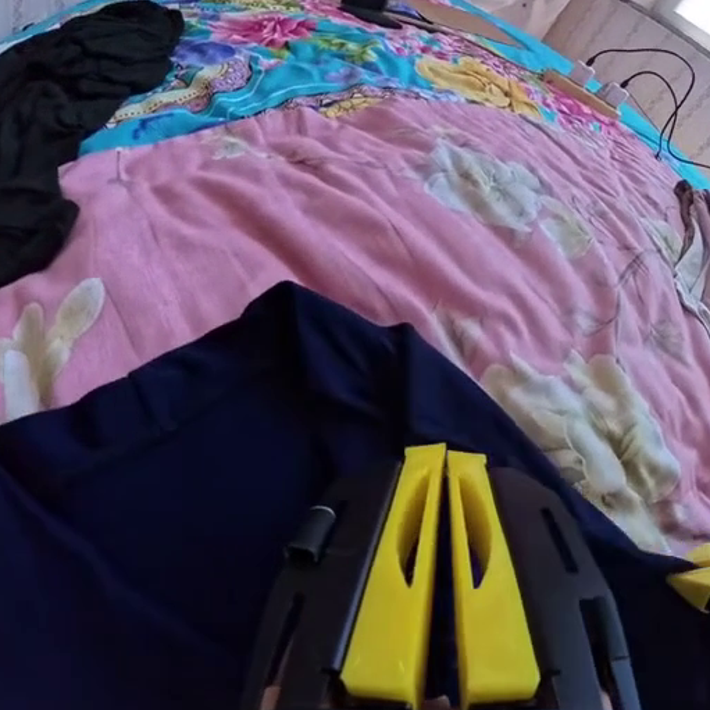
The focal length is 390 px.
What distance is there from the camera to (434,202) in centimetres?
27.5

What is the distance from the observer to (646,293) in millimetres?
286

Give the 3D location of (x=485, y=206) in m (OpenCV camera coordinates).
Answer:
(0.094, -0.119, 0.286)

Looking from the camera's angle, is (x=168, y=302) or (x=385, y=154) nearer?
(x=168, y=302)

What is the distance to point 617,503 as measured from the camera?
18.6 cm

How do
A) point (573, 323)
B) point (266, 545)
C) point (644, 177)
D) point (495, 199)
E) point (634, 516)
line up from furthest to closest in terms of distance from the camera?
point (644, 177)
point (495, 199)
point (573, 323)
point (634, 516)
point (266, 545)

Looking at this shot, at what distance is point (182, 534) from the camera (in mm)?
140

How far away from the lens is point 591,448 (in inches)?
7.88

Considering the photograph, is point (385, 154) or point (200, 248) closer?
point (200, 248)

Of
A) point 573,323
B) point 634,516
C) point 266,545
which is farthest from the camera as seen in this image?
point 573,323

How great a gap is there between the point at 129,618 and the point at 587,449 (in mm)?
248

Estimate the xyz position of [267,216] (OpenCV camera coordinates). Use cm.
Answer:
(-5.4, -8.4, 23.4)

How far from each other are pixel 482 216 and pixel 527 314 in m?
0.090

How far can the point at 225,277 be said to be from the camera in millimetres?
209

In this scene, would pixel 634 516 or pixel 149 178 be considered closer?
pixel 634 516

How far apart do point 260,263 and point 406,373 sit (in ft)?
0.340

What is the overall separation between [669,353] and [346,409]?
0.924ft

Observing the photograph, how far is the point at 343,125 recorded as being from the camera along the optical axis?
1.111ft

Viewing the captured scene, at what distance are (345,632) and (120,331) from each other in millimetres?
177

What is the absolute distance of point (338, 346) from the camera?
182mm

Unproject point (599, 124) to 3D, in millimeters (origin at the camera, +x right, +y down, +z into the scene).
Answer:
(418, -468, 592)

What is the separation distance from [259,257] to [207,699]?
0.692 ft

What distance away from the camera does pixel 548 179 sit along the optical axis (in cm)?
33.6
